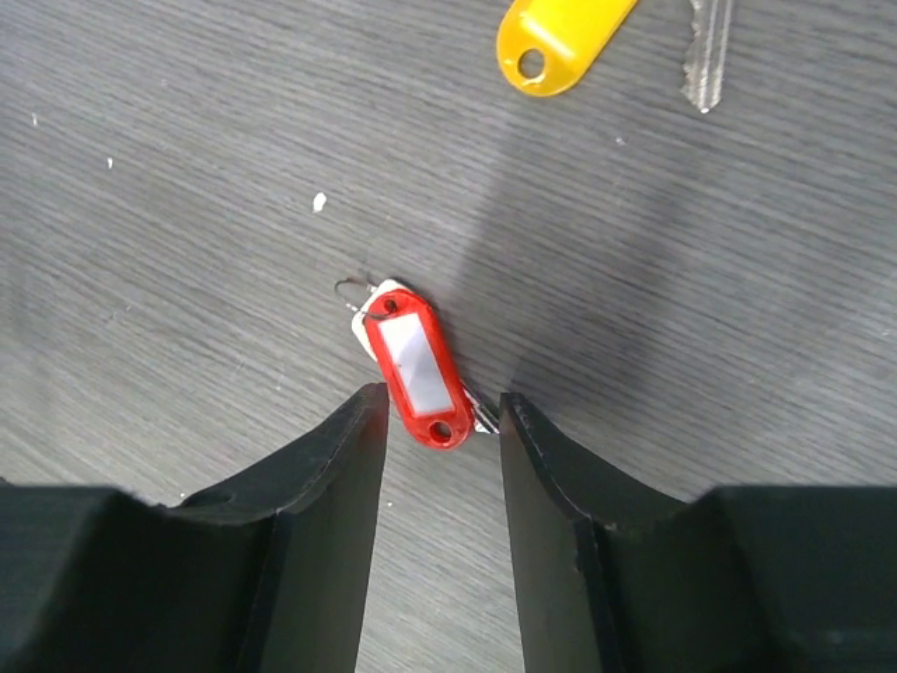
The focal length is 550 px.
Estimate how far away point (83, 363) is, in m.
0.211
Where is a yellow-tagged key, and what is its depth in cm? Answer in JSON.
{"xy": [550, 41], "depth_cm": 11.9}
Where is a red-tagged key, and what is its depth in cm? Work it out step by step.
Position in the image: (409, 347)
Endpoints: (388, 292), (450, 448)
Size in pixels = √((450 - 388)² + (448 - 292)²) = 168 px
Actual size ≈ 4.7 cm
Depth = focal length × actual size / size in pixels = 550 × 4.7 / 168 = 15.4 cm
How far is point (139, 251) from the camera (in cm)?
18.4
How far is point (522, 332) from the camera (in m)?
0.144
